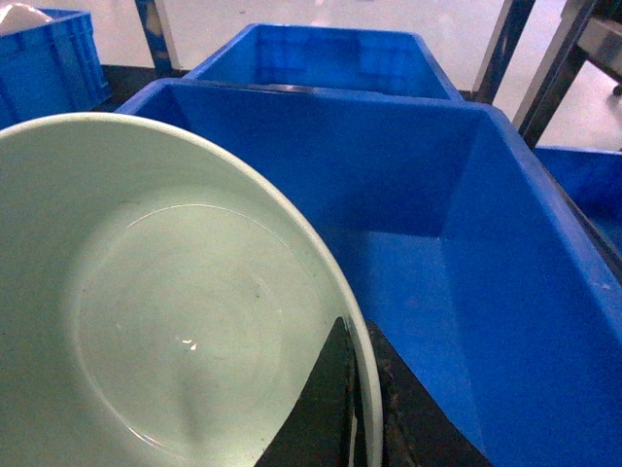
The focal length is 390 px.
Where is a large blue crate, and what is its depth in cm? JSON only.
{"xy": [385, 62], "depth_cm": 78.2}
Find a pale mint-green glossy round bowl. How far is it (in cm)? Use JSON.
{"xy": [173, 297], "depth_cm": 11.8}
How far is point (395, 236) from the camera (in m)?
0.494
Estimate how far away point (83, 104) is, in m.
0.765
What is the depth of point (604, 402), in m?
0.190
